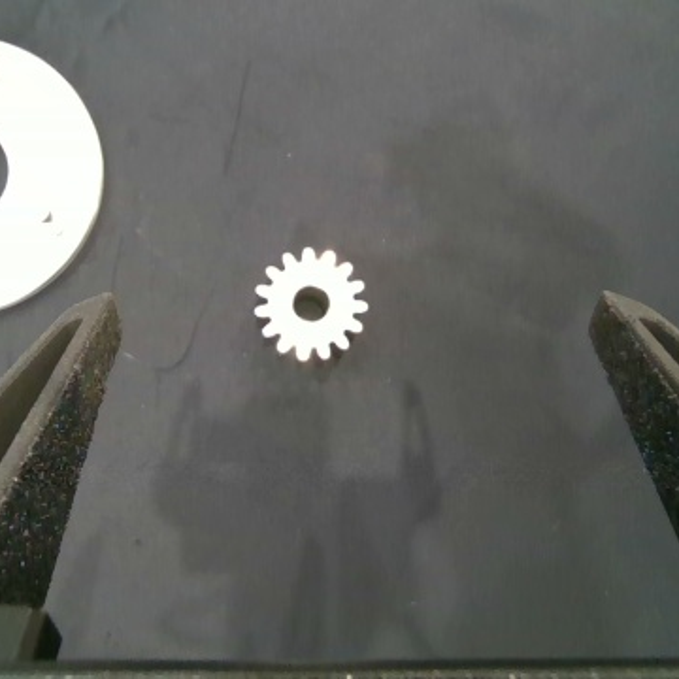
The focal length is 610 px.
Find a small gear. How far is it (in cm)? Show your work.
Location: (310, 281)
Opposite edges: (271, 337), (352, 272)
Apparent span = √((352 - 271)² + (337 - 272)²) = 104 px
True span ≈ 4.7 cm
Depth = focal length × true span / apparent span = 610 × 4.7 / 104 = 27.6 cm
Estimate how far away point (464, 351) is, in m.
0.30
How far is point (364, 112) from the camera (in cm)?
30.8
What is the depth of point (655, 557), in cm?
29.3
